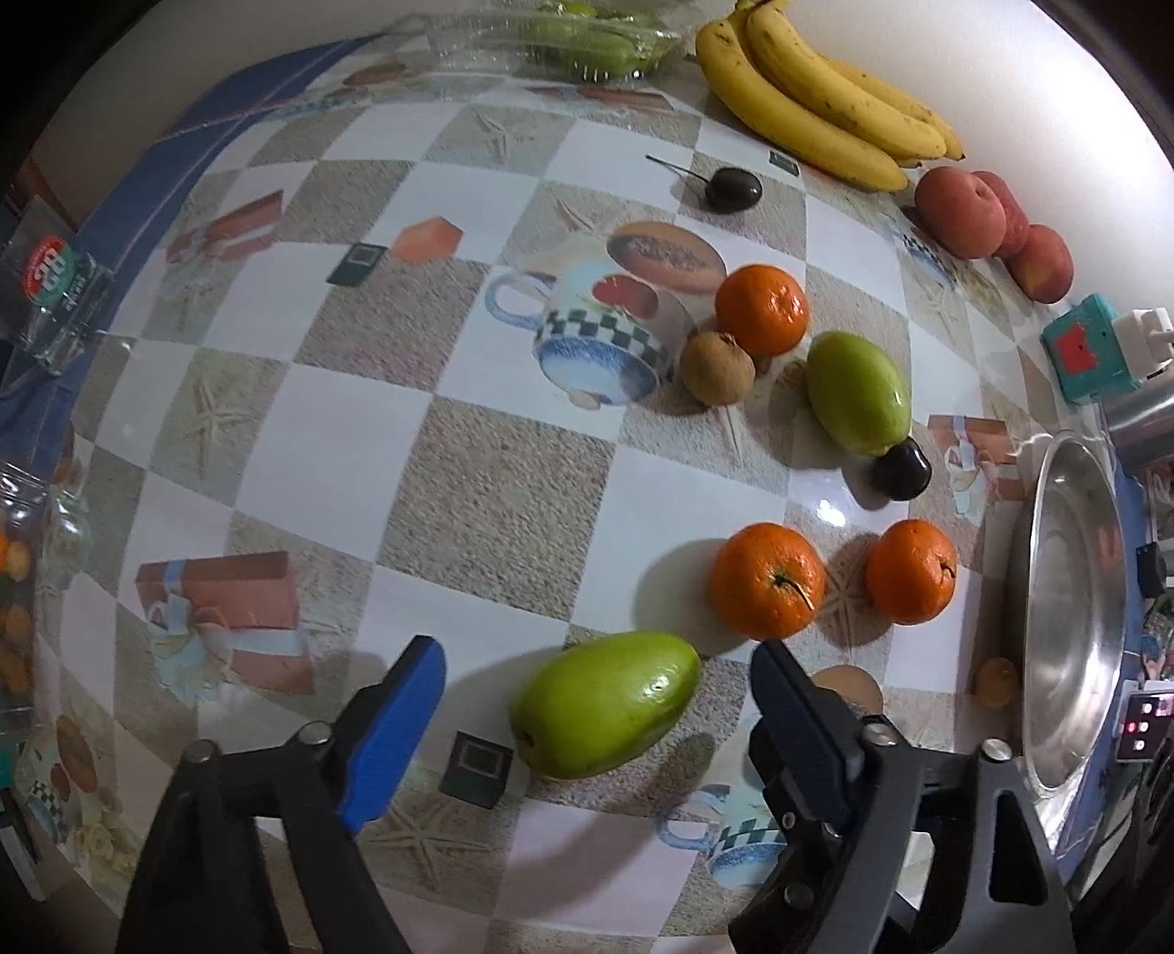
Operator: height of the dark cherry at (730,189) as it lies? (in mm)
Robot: 22 millimetres
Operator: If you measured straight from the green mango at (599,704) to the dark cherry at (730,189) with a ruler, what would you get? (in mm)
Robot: 211 millimetres
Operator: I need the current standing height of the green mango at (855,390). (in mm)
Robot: 34 millimetres
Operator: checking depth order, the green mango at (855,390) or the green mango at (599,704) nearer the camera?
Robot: the green mango at (599,704)
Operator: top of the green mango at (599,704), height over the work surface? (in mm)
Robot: 34 millimetres
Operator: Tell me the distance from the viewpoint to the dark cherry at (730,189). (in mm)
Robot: 158 millimetres
